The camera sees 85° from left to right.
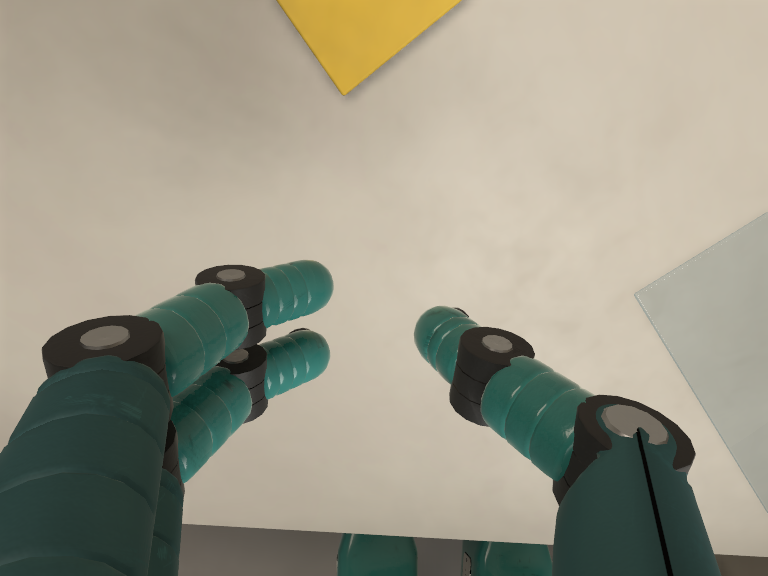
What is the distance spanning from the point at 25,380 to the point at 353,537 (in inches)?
17.79

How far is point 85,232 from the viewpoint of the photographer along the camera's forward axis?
24.0 centimetres

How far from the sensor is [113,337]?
0.235ft

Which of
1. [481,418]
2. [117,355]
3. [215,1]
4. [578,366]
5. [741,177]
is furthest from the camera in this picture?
[578,366]

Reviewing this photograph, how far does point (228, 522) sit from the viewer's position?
335 mm

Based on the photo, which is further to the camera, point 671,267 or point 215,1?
point 671,267

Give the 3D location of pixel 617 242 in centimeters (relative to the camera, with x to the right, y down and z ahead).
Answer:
(13.5, -2.6, 24.5)

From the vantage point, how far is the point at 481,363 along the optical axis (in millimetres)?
98

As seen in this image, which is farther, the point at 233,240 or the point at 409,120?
the point at 233,240

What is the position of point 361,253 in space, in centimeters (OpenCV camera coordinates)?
(-1.3, -2.0, 24.6)

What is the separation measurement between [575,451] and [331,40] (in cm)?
20.0

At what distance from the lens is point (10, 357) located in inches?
10.74

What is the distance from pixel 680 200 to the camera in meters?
0.235

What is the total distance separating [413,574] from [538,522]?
312 millimetres

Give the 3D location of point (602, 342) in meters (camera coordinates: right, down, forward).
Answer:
(0.140, 0.035, 0.272)

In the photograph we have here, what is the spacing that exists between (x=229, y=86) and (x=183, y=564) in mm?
981

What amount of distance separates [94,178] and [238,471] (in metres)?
0.219

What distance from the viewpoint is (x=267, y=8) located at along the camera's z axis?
19.8cm

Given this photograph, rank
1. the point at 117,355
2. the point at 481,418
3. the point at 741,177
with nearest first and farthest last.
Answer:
the point at 117,355 < the point at 481,418 < the point at 741,177

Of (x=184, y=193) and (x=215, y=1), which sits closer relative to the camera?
(x=215, y=1)

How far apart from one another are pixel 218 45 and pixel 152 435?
204 millimetres

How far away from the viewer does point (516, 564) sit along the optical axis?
0.576 metres

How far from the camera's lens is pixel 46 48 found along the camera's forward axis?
20.3 cm
